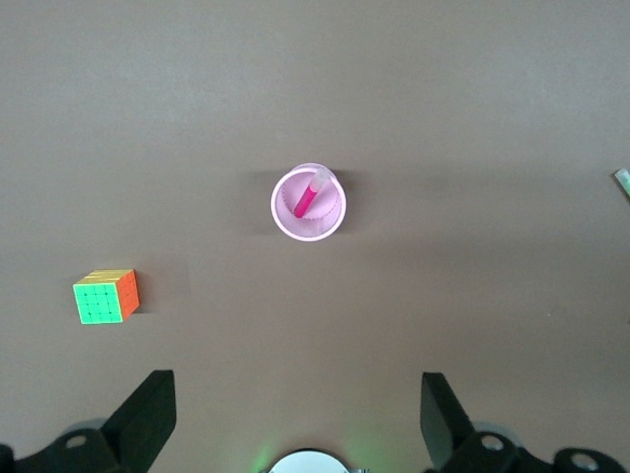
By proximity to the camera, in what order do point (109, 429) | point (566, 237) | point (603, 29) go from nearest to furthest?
1. point (109, 429)
2. point (603, 29)
3. point (566, 237)

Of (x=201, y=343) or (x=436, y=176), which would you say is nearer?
(x=436, y=176)

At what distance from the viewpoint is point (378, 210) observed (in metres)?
0.605

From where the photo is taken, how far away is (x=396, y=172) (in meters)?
0.590

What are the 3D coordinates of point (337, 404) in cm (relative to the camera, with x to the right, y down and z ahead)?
(3.8, 27.8, 68.9)

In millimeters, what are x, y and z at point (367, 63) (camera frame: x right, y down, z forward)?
(71, -230, 554)

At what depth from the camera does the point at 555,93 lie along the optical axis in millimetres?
560

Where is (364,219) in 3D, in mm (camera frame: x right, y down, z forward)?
(73, -24, 609)

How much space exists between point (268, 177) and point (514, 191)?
35.5 cm

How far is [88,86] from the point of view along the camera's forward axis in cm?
56.7

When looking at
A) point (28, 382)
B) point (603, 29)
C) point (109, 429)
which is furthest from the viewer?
point (28, 382)

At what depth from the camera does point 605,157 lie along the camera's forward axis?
0.581 meters

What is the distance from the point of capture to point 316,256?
62.4cm

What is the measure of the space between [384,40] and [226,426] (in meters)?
0.643

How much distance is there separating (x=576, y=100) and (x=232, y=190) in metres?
0.492

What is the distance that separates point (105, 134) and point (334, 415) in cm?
55.6

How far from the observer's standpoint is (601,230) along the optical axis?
608mm

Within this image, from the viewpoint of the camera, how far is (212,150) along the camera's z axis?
588mm

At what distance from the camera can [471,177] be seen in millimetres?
591

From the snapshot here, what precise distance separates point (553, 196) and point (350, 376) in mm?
414

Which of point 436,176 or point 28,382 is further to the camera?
point 28,382

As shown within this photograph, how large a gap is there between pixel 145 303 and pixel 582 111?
0.695 metres

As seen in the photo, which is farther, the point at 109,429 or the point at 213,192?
the point at 213,192
